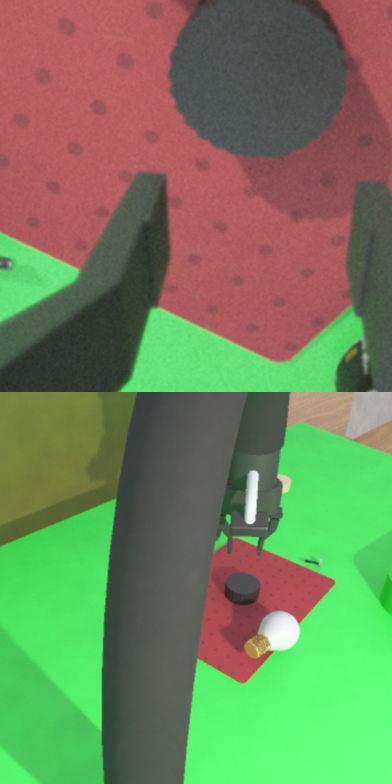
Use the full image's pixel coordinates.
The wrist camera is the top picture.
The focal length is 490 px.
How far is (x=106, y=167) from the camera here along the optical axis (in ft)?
0.662

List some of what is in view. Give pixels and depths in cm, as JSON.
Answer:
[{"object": "cap", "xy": [257, 67], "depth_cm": 14.2}]

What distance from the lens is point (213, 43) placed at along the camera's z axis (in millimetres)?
139

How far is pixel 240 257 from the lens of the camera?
0.723 feet

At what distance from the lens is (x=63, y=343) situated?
2.84 inches
